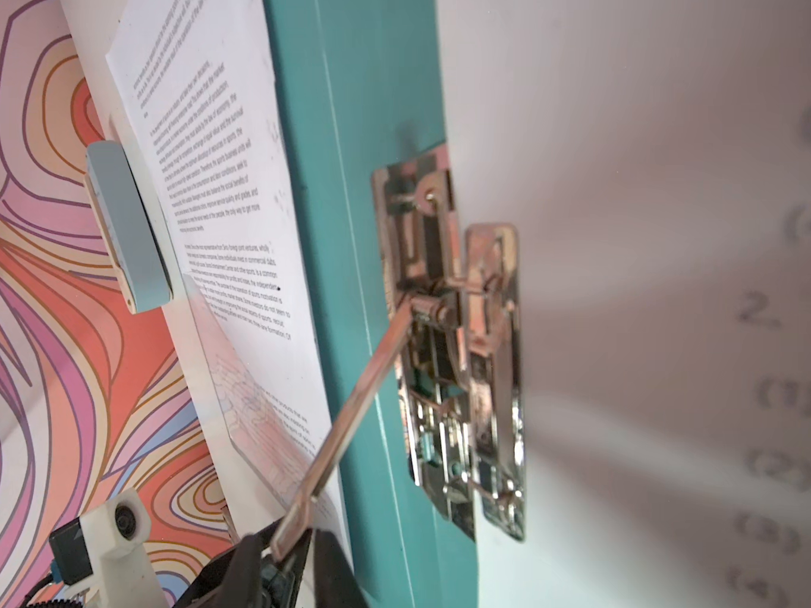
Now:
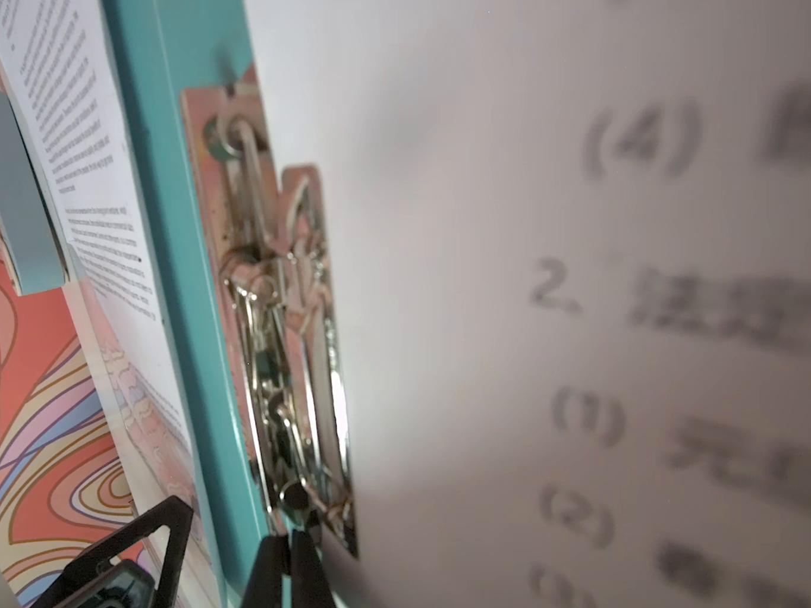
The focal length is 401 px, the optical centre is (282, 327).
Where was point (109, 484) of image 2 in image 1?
[203, 490]
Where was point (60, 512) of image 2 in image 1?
[162, 516]
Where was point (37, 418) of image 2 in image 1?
[141, 427]
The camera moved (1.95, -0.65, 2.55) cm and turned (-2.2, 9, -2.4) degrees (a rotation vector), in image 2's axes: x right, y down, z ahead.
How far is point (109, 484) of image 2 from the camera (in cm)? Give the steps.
Same point in image 1: (203, 490)
Lens distortion: small, but non-square pixels can throw off triangulation
Depth by eye ≈ 56.6 cm
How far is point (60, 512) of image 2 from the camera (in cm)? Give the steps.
Same point in image 1: (162, 516)
Lens distortion: small, but non-square pixels can throw off triangulation
Depth by eye ≈ 53.6 cm
